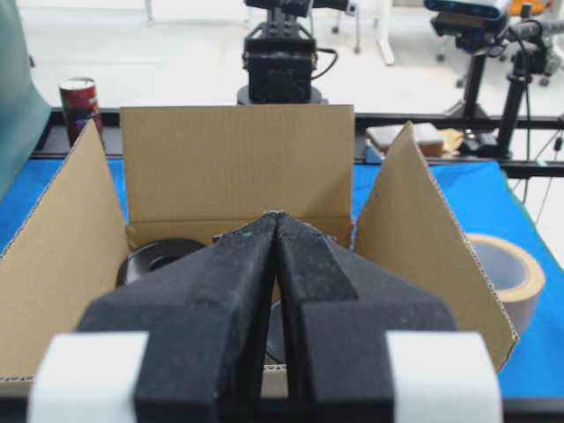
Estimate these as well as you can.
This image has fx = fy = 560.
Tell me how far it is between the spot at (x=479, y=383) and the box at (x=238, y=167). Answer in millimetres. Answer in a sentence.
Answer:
In the real scene, the spot at (x=479, y=383) and the box at (x=238, y=167) are separated by 400 mm, point to point.
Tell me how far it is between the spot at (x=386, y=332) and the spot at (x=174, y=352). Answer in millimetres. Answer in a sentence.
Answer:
In the real scene, the spot at (x=386, y=332) and the spot at (x=174, y=352) are separated by 26 mm, point to point.
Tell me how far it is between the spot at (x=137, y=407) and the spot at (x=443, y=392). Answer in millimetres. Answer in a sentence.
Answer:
In the real scene, the spot at (x=137, y=407) and the spot at (x=443, y=392) are separated by 34 mm, point to point.
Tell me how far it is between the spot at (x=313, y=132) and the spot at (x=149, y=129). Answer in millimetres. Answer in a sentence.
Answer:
In the real scene, the spot at (x=313, y=132) and the spot at (x=149, y=129) are separated by 129 mm, point to point.
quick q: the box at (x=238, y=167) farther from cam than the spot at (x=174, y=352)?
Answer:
yep
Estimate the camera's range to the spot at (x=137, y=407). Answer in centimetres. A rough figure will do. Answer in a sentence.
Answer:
The distance between the lens and the spot at (x=137, y=407) is 6 cm.
